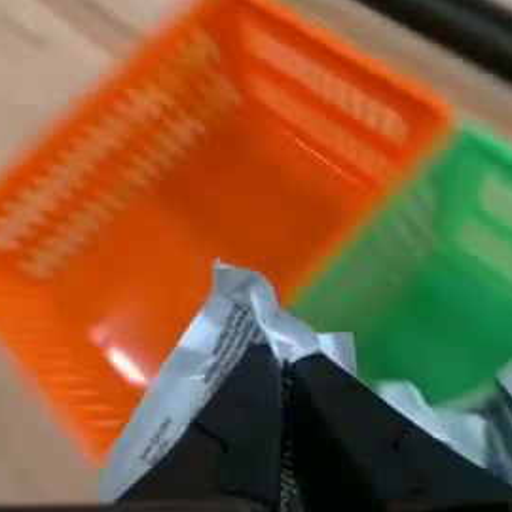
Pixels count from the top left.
What's the grasp width for the orange basket at (x=230, y=152), in millimeters?

Close to 93 mm.

How much length does the orange basket at (x=230, y=152) have, in millimeters?

My estimate is 148 mm.

need distance the orange basket at (x=230, y=152) to the green basket at (x=495, y=272)
Report lengths in millimeters.

Roughly 118 mm.

